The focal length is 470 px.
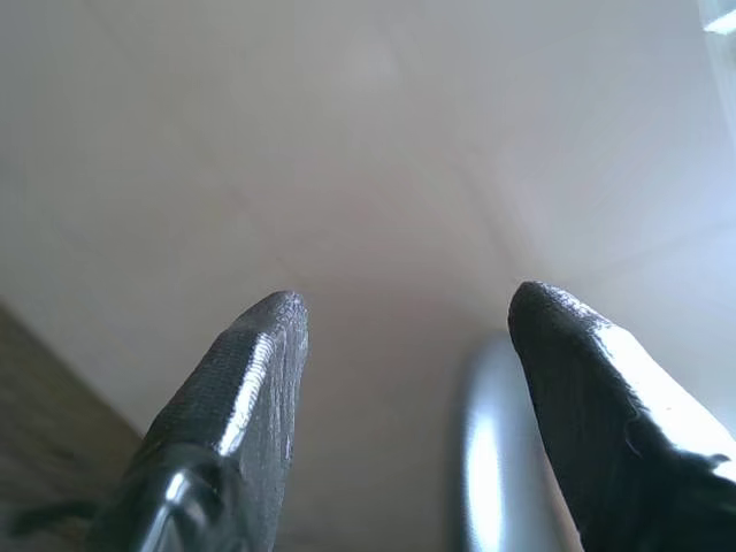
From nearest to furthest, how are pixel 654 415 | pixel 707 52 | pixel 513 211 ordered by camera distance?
pixel 654 415
pixel 707 52
pixel 513 211

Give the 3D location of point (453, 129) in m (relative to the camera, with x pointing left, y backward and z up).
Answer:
(-0.086, -0.474, 0.143)

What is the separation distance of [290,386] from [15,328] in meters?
0.902

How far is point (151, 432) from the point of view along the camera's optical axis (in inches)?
2.38

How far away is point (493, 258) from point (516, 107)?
16.8 cm

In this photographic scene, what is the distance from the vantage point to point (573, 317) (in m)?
0.082

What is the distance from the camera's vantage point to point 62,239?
0.730 meters

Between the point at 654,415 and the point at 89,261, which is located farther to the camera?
the point at 89,261

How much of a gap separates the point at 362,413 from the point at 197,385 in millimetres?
701

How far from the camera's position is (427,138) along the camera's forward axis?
0.483m

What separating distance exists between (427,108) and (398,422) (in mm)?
482

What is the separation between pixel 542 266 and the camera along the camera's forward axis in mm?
532

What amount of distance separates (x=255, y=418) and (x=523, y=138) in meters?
0.463

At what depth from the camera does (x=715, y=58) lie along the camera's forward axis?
15.87 inches

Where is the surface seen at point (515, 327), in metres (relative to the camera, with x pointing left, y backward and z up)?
(-0.032, -0.101, -0.012)

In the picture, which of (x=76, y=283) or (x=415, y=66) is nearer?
(x=415, y=66)

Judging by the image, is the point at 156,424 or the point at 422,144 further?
the point at 422,144

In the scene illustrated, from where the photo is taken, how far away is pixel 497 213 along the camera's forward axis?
0.511 meters

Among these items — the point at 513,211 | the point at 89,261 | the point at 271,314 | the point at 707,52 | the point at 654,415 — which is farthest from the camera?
the point at 89,261

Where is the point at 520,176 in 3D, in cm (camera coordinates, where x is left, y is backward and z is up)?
(-15.8, -48.6, 9.8)

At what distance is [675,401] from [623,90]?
0.454 meters

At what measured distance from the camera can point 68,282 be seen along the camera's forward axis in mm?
748

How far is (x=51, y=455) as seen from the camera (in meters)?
0.747
